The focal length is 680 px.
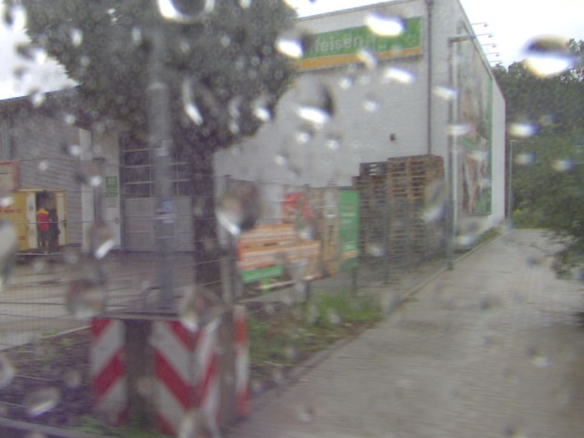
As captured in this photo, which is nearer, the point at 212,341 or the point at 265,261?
the point at 212,341

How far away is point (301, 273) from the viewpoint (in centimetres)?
914

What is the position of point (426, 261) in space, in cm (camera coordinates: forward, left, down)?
(1865, -332, 107)

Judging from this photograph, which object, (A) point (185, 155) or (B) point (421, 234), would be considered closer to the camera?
(A) point (185, 155)

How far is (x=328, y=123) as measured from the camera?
25.1 meters

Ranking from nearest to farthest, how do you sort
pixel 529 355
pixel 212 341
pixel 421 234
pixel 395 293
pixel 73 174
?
pixel 212 341 < pixel 529 355 < pixel 395 293 < pixel 421 234 < pixel 73 174

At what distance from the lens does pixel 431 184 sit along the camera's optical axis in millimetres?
20669

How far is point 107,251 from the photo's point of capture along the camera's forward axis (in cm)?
2757

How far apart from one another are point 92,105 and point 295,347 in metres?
3.85

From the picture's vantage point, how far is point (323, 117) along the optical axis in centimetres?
2515

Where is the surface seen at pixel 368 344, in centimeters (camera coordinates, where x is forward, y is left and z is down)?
(769, -79, 132)

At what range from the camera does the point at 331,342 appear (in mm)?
7500

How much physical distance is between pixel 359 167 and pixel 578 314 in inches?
602

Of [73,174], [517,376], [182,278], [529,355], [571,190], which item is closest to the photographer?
[182,278]

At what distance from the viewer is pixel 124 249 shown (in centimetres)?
2803

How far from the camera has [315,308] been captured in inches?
369

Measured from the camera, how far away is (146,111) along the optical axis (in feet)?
25.8

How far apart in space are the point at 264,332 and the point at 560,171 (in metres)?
4.29

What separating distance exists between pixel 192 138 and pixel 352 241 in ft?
14.4

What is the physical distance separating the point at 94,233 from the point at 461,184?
1457 centimetres

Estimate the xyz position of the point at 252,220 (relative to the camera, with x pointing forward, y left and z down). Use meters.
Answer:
(7.66, 0.46, 0.02)

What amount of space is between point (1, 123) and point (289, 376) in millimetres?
28352

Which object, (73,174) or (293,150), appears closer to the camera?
(293,150)
